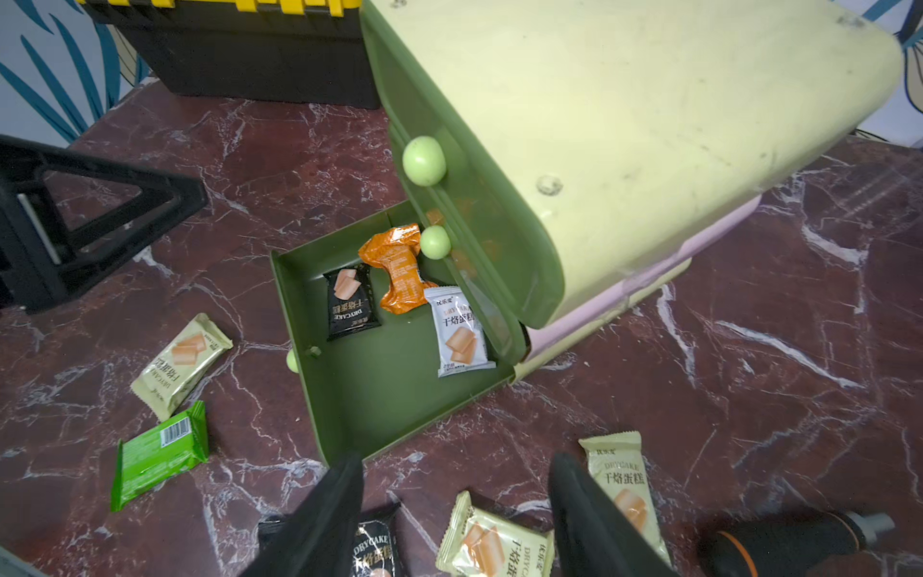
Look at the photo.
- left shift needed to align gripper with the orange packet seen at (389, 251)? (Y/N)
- Y
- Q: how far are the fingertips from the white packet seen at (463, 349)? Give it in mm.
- about 208 millimeters
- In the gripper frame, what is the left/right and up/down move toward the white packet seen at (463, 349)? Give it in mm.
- right by 6 millimeters / down by 99 millimeters
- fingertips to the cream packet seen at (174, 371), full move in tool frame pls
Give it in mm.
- left by 267 millimeters / down by 118 millimeters / forward by 175 millimeters
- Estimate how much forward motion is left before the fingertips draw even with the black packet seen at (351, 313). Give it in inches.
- about 8.4 inches
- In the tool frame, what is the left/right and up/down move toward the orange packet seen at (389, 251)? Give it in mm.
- left by 71 millimeters / down by 36 millimeters
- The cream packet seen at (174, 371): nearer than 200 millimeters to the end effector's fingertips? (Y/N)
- N
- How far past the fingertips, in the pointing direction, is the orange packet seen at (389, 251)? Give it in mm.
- about 259 millimeters
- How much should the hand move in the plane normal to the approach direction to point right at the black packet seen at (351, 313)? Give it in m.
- left by 0.105 meters / down by 0.081 meters
